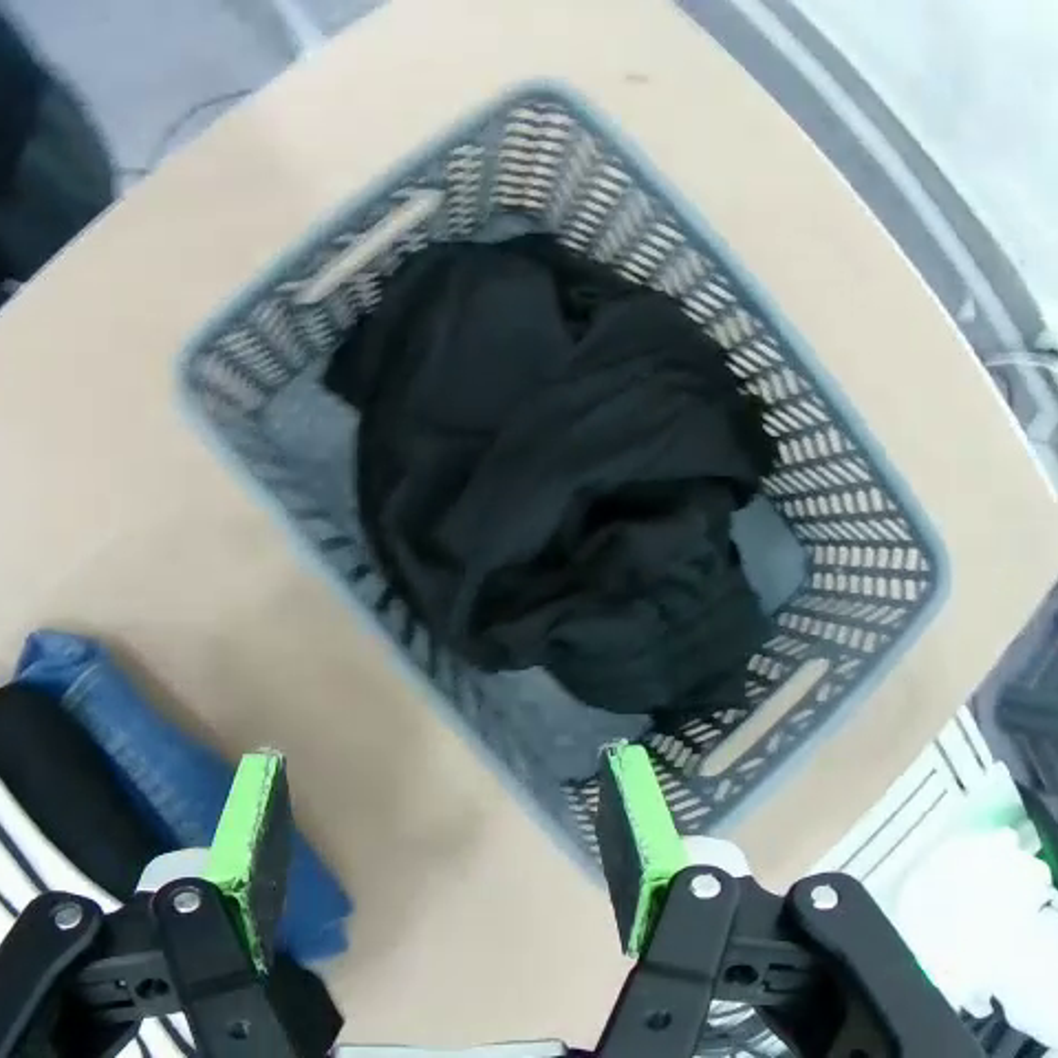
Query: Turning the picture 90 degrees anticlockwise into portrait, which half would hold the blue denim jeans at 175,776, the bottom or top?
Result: bottom
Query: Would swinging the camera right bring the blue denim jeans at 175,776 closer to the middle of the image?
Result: no
